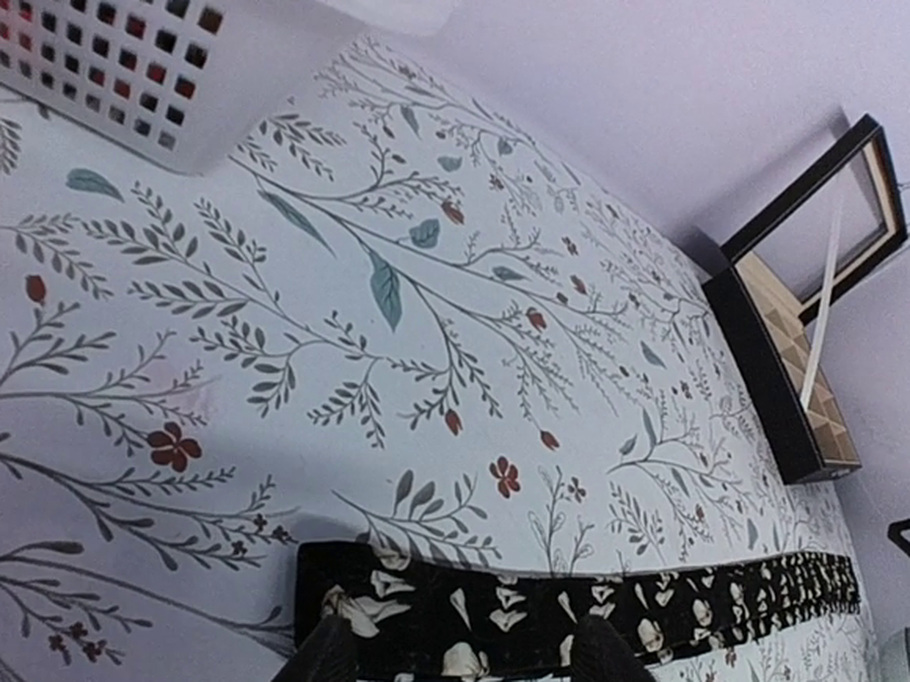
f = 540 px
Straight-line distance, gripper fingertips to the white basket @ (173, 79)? about 6.4 in
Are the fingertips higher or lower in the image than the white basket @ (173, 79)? lower
